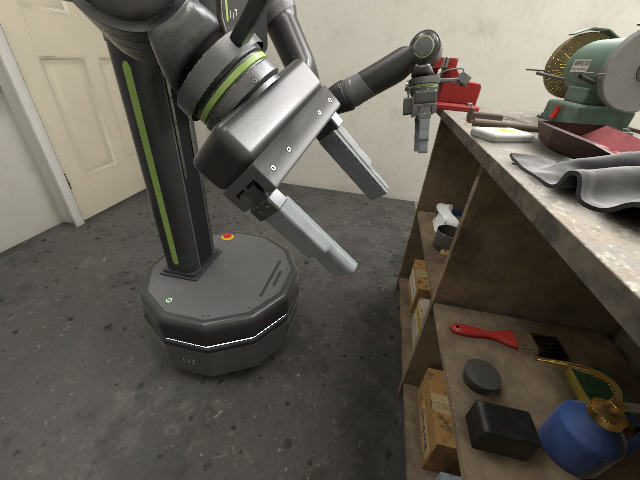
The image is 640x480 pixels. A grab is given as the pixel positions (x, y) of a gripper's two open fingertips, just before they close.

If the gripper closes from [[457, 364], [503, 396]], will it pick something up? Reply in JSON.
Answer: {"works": true}

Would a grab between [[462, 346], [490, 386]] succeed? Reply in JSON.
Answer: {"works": false, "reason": "finger_hits_object"}

